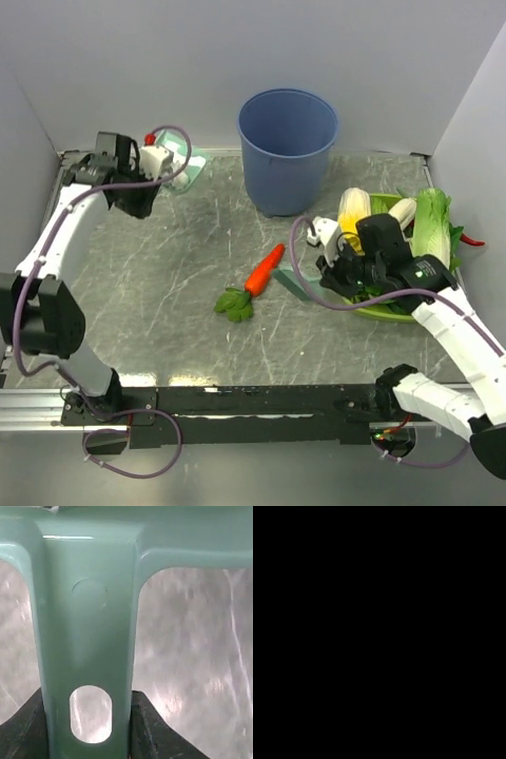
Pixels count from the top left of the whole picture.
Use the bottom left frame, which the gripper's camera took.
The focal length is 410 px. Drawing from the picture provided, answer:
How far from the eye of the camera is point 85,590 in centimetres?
10.1

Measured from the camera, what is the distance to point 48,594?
0.10 meters

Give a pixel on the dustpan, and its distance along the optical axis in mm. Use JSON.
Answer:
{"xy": [94, 532], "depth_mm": 95}

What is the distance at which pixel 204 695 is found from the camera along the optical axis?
1.099 feet

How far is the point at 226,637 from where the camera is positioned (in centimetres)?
32.4

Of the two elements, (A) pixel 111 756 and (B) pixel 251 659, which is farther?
(B) pixel 251 659

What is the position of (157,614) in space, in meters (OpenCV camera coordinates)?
(0.024, -0.013, 0.326)

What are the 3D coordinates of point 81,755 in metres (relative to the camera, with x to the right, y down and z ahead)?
(-0.014, 0.037, 0.124)

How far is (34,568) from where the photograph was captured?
0.09 metres

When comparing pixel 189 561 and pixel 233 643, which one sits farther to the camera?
pixel 233 643

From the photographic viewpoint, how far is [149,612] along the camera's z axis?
1.070 feet

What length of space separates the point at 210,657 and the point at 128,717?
0.22 m

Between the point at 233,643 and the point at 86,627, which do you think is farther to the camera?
the point at 233,643

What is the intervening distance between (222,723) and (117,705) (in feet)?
0.79

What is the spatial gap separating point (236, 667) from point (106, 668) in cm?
23.7

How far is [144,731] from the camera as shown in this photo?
102 mm

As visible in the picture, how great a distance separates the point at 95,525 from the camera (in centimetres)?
9.7

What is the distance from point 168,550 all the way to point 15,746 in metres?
0.06
